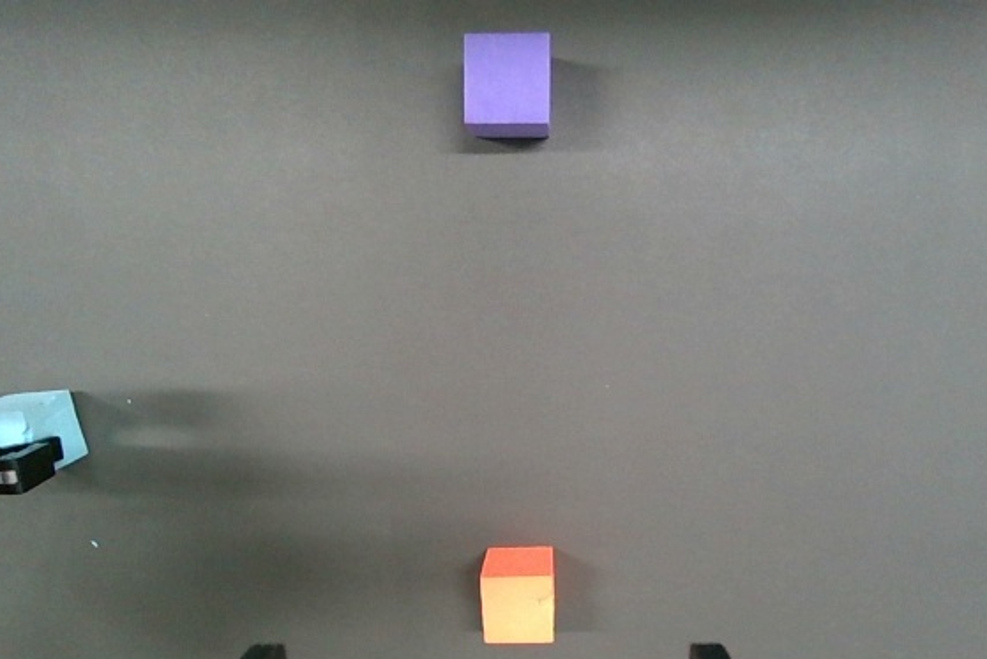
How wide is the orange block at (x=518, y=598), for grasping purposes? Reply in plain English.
2.5 in
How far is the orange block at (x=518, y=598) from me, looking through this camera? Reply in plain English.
Depth: 22.7 in.
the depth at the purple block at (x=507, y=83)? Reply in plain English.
About 19.0 in.
